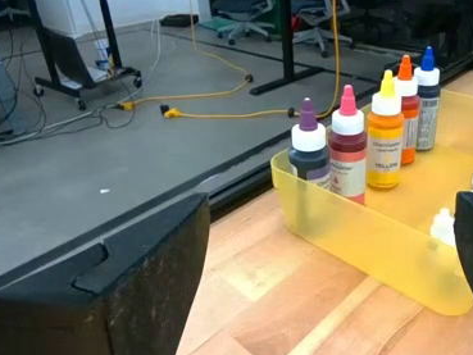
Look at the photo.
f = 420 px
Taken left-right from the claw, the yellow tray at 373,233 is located 0.046 m to the right.
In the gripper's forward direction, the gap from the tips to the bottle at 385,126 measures 0.278 m.
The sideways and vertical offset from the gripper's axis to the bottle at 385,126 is 0.073 m to the right and 0.065 m down.
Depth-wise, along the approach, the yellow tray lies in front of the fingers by 0.164 m.
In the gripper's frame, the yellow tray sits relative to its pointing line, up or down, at 0.111 m down.
